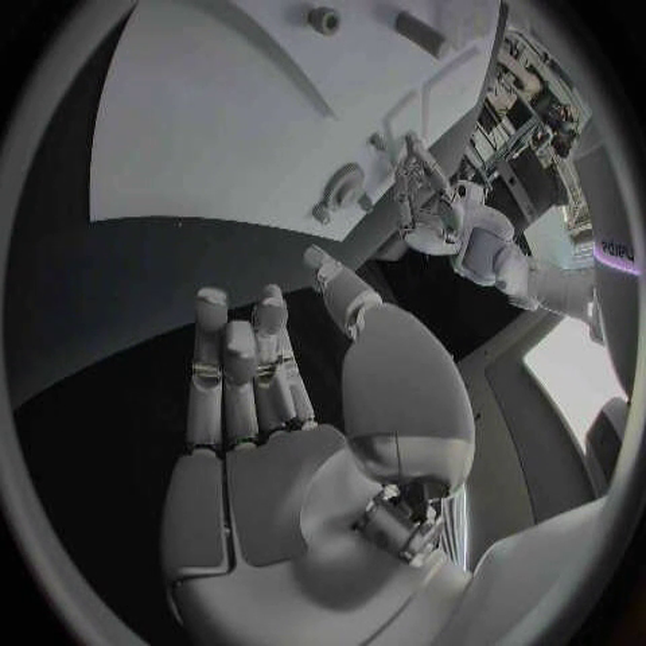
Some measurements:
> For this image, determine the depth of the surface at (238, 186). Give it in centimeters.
12.4
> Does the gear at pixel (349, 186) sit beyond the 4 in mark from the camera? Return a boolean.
True
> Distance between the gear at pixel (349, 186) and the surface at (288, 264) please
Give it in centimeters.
16.1
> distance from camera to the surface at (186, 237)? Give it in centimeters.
12.8
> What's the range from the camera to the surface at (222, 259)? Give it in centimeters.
18.7
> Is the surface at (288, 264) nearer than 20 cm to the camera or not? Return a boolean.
False
